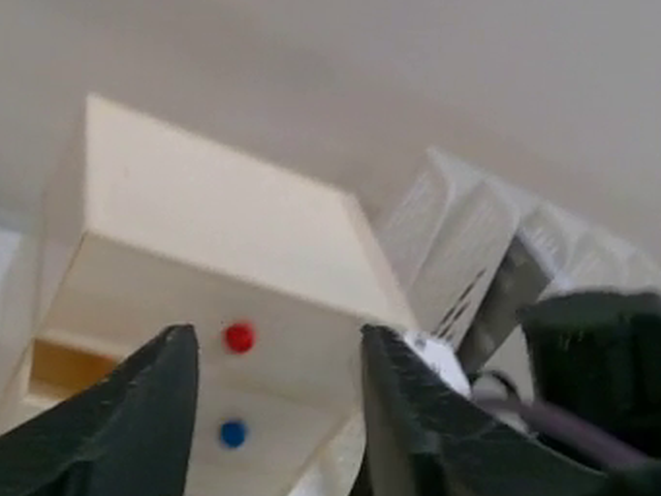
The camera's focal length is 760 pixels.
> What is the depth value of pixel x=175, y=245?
Depth: 429 mm.
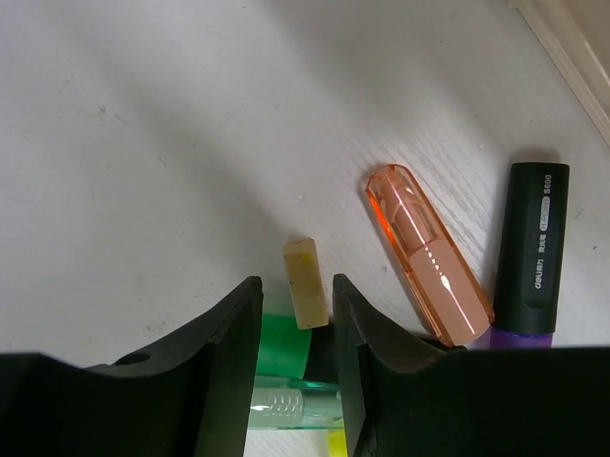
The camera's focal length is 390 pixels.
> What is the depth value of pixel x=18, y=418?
Depth: 31 mm.
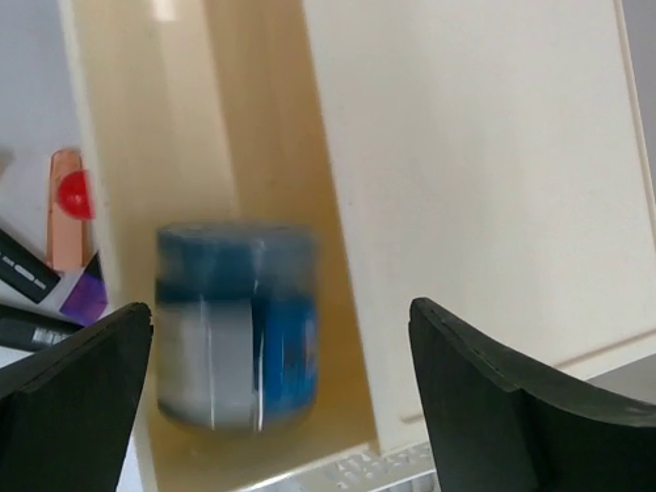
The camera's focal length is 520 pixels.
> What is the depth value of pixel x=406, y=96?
Depth: 199 mm.
